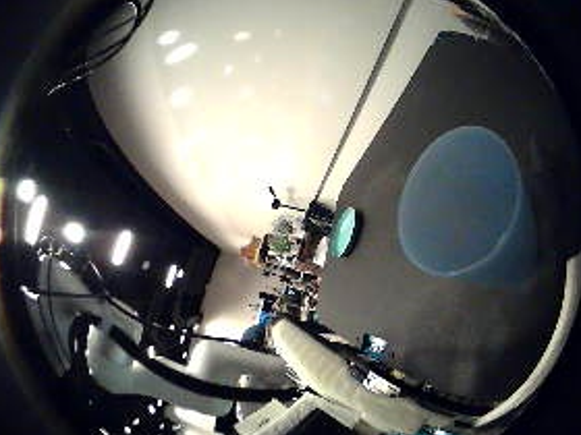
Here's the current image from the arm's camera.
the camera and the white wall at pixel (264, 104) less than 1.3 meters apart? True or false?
true
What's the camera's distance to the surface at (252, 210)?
Roughly 1.975 meters.
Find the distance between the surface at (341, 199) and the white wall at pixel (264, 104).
Estimated: 0.787 meters.
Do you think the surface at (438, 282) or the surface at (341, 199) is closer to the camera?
The surface at (438, 282), I think.
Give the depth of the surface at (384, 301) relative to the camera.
It's about 0.300 meters away.
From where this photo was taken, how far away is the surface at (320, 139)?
Depth: 0.893 meters.
